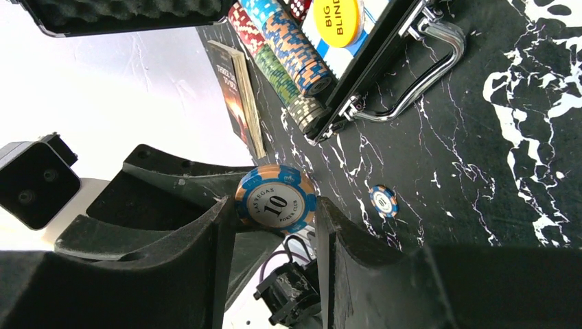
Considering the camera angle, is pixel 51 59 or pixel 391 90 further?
pixel 51 59

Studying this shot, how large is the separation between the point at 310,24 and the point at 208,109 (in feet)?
1.569

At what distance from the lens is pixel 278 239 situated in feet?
0.493

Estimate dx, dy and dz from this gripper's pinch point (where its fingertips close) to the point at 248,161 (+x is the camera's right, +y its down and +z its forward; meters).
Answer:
(-0.099, -0.033, 0.599)

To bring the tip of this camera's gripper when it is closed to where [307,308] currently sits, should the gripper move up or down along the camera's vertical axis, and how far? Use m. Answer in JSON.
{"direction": "down", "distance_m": 0.190}

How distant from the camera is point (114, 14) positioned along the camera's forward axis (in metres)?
0.341

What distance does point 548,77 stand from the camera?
0.165 meters

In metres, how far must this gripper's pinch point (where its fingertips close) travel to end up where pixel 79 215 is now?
0.115

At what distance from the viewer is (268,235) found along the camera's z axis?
0.149 metres

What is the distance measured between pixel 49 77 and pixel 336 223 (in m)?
0.696

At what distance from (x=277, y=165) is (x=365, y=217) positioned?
0.284 metres

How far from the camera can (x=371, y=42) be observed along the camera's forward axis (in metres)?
0.207

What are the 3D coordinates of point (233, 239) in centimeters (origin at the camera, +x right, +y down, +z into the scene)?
(-2.4, 3.0, 12.5)

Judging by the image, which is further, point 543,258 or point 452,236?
point 452,236

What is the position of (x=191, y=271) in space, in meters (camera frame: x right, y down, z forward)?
(-0.025, 0.026, 0.073)

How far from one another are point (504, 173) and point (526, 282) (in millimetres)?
218

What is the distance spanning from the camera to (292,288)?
0.450m

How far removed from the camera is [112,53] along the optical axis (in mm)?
607

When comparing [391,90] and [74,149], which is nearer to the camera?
[391,90]

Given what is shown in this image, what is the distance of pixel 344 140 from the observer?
14.07 inches

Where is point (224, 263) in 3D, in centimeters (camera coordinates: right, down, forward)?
(-2.4, 3.5, 10.9)

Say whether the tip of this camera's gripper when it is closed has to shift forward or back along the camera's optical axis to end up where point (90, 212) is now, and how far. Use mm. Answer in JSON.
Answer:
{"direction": "forward", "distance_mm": 22}

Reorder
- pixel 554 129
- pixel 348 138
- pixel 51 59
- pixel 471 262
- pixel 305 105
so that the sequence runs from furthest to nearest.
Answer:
pixel 51 59
pixel 348 138
pixel 305 105
pixel 554 129
pixel 471 262

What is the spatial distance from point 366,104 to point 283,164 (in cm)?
28.1

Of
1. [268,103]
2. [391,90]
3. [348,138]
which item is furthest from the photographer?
[268,103]

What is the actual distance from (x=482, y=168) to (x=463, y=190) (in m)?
0.030

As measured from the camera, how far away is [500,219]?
0.746 ft
